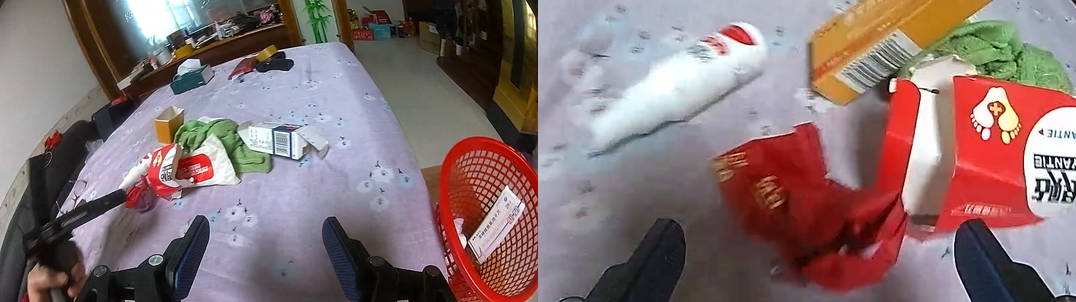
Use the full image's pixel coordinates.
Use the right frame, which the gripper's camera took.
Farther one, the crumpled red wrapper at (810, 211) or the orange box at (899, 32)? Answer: The orange box.
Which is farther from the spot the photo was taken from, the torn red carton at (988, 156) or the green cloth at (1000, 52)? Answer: The green cloth.
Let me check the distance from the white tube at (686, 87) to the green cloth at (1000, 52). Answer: Roughly 168 millimetres.
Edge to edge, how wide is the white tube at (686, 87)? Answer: Roughly 31 millimetres.
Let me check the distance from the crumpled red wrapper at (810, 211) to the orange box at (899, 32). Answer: Roughly 111 millimetres.
